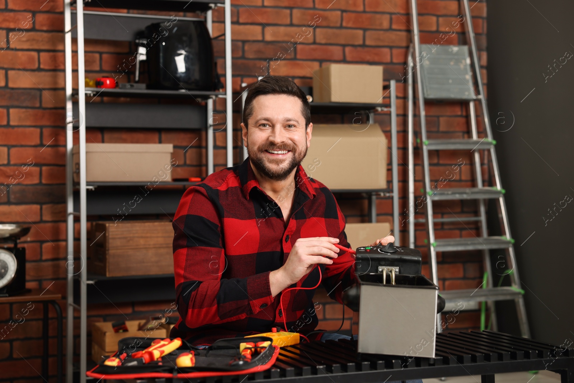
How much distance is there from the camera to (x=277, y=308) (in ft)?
5.16

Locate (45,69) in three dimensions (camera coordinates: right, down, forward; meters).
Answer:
(-1.16, -0.59, 2.74)

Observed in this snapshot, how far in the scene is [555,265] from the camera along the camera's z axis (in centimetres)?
284

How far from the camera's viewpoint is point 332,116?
3.18 metres

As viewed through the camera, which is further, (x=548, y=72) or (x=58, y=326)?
(x=548, y=72)

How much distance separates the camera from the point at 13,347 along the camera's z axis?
2.69 m

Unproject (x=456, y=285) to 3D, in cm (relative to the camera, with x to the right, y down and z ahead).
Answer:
(99, 55, 334)

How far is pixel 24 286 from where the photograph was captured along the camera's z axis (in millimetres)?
2451

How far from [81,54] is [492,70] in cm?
228

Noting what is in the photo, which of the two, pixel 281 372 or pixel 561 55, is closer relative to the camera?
pixel 281 372

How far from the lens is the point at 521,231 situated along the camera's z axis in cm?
311

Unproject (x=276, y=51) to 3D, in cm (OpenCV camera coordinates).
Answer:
(-6, -75, 307)

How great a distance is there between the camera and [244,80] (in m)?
3.02

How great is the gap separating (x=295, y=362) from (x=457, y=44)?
275 cm

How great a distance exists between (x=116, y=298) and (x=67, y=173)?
0.63 meters

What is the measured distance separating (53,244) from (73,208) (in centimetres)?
21

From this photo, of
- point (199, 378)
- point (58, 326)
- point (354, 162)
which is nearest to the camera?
point (199, 378)

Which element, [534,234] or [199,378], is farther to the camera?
[534,234]

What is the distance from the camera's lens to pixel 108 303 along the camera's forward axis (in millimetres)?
2791

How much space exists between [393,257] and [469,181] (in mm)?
2260

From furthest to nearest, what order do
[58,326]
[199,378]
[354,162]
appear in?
[354,162] → [58,326] → [199,378]

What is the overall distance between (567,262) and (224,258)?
193 cm

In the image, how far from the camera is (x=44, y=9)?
2.72 metres
